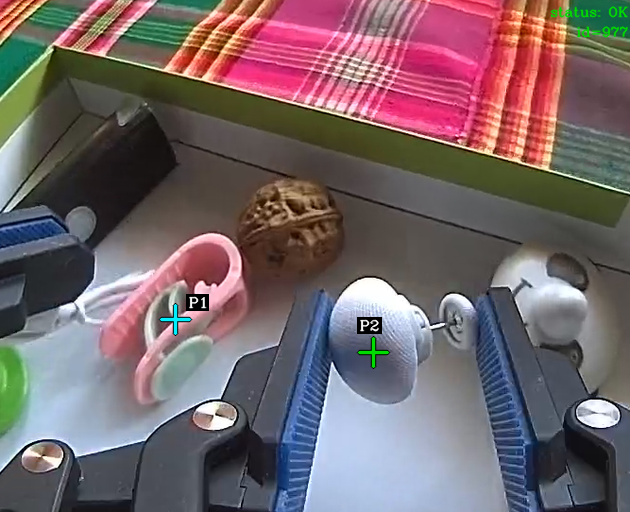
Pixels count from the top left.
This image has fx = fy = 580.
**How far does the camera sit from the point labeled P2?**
10.6 centimetres

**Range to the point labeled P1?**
15.2 centimetres

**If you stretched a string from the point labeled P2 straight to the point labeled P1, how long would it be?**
6.7 centimetres

